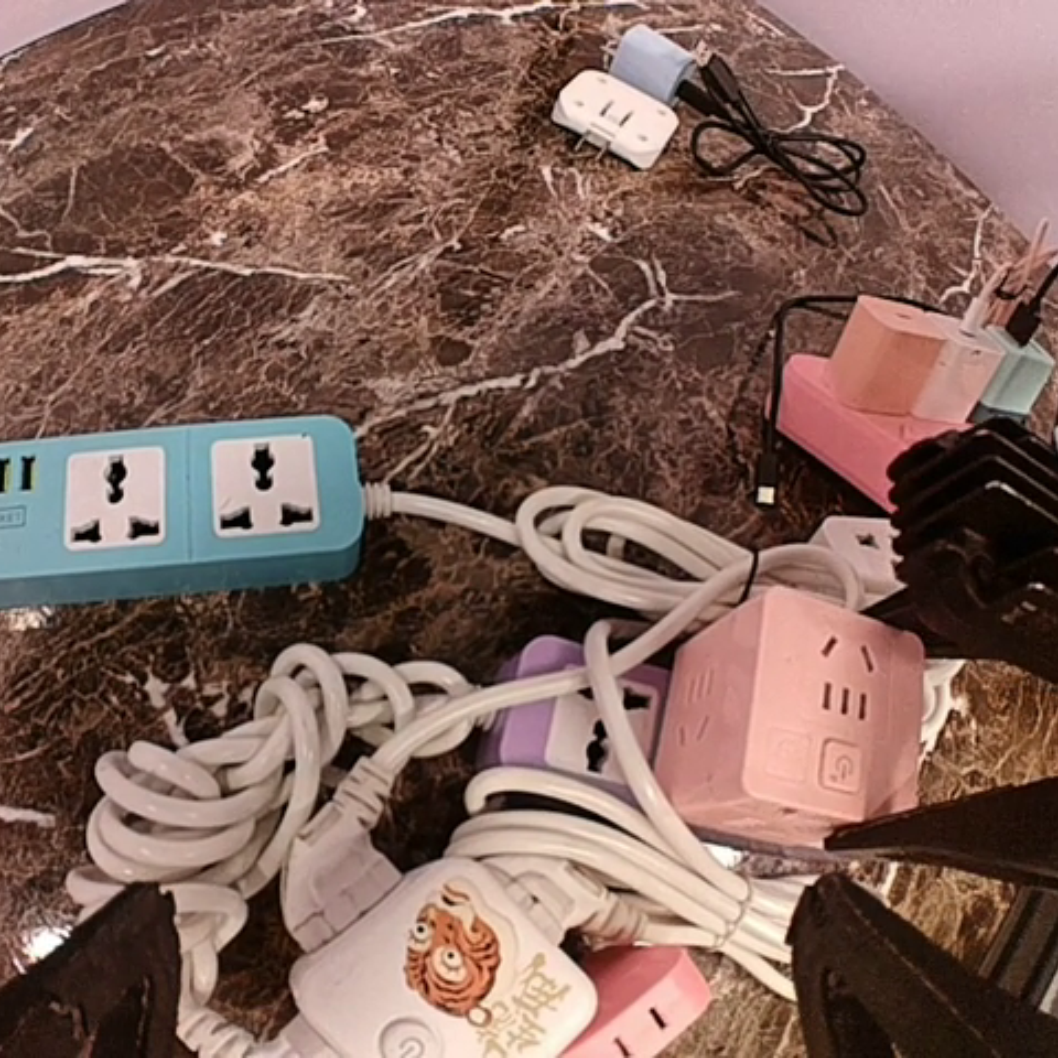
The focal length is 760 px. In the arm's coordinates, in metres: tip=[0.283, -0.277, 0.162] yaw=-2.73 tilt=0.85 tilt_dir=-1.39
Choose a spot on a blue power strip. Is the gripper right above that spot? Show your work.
Blue power strip: at (217, 505)
Going straight down, the gripper lands at: (413, 893)
Error right in the picture ≈ -0.058 m
Error up in the picture ≈ 0.113 m
Picture right, in the arm's axes = (cos(yaw), sin(yaw)) = (cos(-2.73), sin(-2.73)) = (-0.916, -0.400)
Picture up, in the arm's axes = (-sin(yaw), cos(yaw)) = (0.400, -0.916)
Move = error right * picture right + error up * picture up = -0.058 * (-0.916, -0.400) + 0.113 * (0.400, -0.916) = (0.098, -0.080) m
Goal = tip + move = (0.283, -0.277) + (0.098, -0.080) = (0.381, -0.357) m
Distance to move = sqrt(0.098^2 + (-0.080)^2) = 0.127 m
Lined up (within 0.02 m)? 0.127 >= 0.02, so no
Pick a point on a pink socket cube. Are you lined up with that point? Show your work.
Pink socket cube: at (790, 732)
Going straight down, the gripper lands at: (413, 893)
Error right in the picture ≈ 0.094 m
Error up in the picture ≈ 0.035 m
Picture right, in the arm's axes = (cos(yaw), sin(yaw)) = (cos(-2.73), sin(-2.73)) = (-0.916, -0.400)
Picture up, in the arm's axes = (-sin(yaw), cos(yaw)) = (0.400, -0.916)
Move = error right * picture right + error up * picture up = 0.094 * (-0.916, -0.400) + 0.035 * (0.400, -0.916) = (-0.072, -0.070) m
Goal = tip + move = (0.283, -0.277) + (-0.072, -0.070) = (0.211, -0.347) m
Distance to move = sqrt((-0.072)^2 + (-0.070)^2) = 0.100 m
Lined up (within 0.02 m)? 0.100 >= 0.02, so no
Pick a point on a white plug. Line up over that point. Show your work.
White plug: at (613, 115)
Going straight down, the gripper lands at: (413, 893)
Error right in the picture ≈ 0.109 m
Error up in the picture ≈ 0.369 m
Picture right, in the arm's axes = (cos(yaw), sin(yaw)) = (cos(-2.73), sin(-2.73)) = (-0.916, -0.400)
Picture up, in the arm's axes = (-sin(yaw), cos(yaw)) = (0.400, -0.916)
Move = error right * picture right + error up * picture up = 0.109 * (-0.916, -0.400) + 0.369 * (0.400, -0.916) = (0.048, -0.382) m
Goal = tip + move = (0.283, -0.277) + (0.048, -0.382) = (0.331, -0.659) m
Distance to move = sqrt(0.048^2 + (-0.382)^2) = 0.385 m
Lined up before the move (within 0.02 m)? 0.385 >= 0.02, so no
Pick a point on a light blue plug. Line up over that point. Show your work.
Light blue plug: at (653, 65)
Going straight down, the gripper lands at: (413, 893)
Error right in the picture ≈ 0.134 m
Error up in the picture ≈ 0.413 m
Picture right, in the arm's axes = (cos(yaw), sin(yaw)) = (cos(-2.73), sin(-2.73)) = (-0.916, -0.400)
Picture up, in the arm's axes = (-sin(yaw), cos(yaw)) = (0.400, -0.916)
Move = error right * picture right + error up * picture up = 0.134 * (-0.916, -0.400) + 0.413 * (0.400, -0.916) = (0.042, -0.432) m
Goal = tip + move = (0.283, -0.277) + (0.042, -0.432) = (0.325, -0.709) m
Distance to move = sqrt(0.042^2 + (-0.432)^2) = 0.434 m
Lined up before the move (within 0.02 m)? 0.434 >= 0.02, so no
